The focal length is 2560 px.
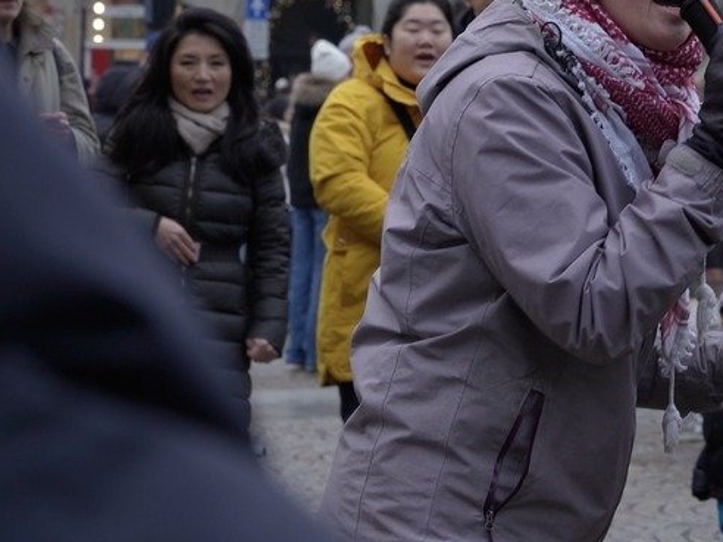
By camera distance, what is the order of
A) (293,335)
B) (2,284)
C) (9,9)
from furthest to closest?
1. (293,335)
2. (9,9)
3. (2,284)

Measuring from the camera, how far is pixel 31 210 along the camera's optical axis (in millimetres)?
697

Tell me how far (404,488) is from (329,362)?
15.1 feet

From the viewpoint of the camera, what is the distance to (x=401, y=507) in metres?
3.50

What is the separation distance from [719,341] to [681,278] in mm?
496

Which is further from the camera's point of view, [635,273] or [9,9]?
[9,9]

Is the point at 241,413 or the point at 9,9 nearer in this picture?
the point at 241,413

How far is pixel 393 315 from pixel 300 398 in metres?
9.69

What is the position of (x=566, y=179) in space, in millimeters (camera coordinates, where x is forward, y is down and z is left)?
(3481, -124, -279)

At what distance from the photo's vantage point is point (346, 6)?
4671 centimetres

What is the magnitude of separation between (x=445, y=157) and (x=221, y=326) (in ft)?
14.6

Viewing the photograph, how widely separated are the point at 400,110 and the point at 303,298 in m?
5.64

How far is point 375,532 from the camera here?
3.51 meters

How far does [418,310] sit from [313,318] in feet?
33.5

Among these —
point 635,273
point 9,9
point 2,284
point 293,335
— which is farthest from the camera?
point 293,335

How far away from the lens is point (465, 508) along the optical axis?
3484 mm

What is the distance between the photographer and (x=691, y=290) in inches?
163

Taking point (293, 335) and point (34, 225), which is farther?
point (293, 335)

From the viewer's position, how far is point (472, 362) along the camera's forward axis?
3508 mm

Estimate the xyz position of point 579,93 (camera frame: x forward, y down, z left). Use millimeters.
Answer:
(3602, -251, -308)

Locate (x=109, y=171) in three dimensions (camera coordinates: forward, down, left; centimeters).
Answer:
(759, -29, 74)

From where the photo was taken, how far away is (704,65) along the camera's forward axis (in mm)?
4015

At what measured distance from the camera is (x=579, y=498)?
3538 millimetres
